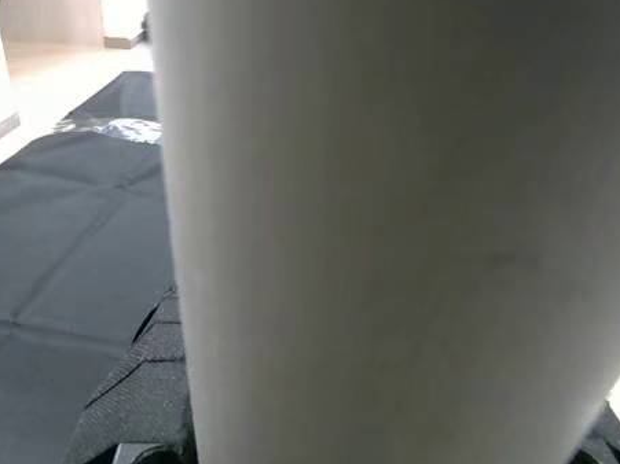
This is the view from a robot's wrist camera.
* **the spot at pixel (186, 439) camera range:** 6.3 cm
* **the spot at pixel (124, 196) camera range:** 53.6 cm
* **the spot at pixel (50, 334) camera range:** 37.6 cm
